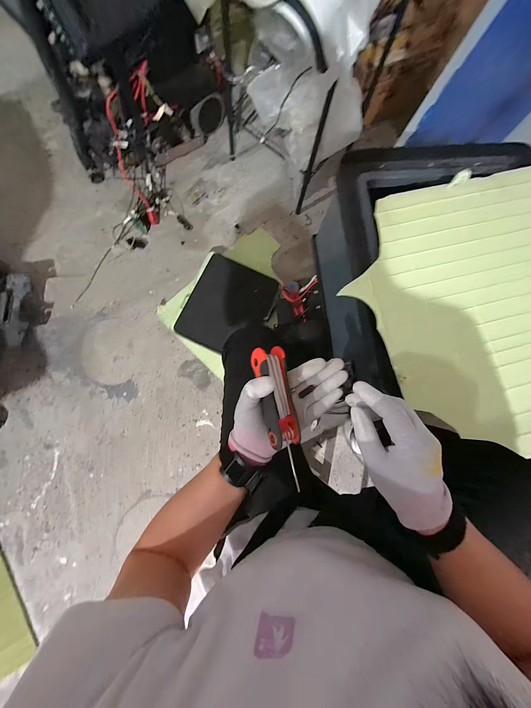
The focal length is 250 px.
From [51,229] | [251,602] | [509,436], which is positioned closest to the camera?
[251,602]

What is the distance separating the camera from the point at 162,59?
78.5 cm

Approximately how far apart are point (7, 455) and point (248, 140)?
1532 mm

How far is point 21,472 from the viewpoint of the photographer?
2.750 feet

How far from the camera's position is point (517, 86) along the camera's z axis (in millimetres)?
768

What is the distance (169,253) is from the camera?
990 mm

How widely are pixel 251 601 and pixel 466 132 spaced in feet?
4.858

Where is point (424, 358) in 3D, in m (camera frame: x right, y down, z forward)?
(0.215, 0.006, 0.332)

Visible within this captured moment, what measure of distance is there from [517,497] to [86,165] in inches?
75.19

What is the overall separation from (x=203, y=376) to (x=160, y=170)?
87.2cm

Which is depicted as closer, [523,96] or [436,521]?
[436,521]

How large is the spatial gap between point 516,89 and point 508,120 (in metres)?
0.075

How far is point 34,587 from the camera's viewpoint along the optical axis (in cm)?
77.8

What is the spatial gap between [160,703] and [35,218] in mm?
1419

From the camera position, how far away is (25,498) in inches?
32.51

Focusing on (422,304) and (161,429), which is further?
(161,429)

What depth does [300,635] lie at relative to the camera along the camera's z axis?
0.176 m

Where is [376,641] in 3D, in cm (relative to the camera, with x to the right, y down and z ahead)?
(7.8, 20.2, 17.3)

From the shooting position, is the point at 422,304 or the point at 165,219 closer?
the point at 422,304

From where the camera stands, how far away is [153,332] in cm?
93.9

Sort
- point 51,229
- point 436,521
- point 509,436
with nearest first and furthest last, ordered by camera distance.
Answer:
point 436,521
point 509,436
point 51,229

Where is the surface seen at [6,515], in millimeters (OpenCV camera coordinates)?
(-851, 531, 807)

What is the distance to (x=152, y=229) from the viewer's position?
0.990 meters
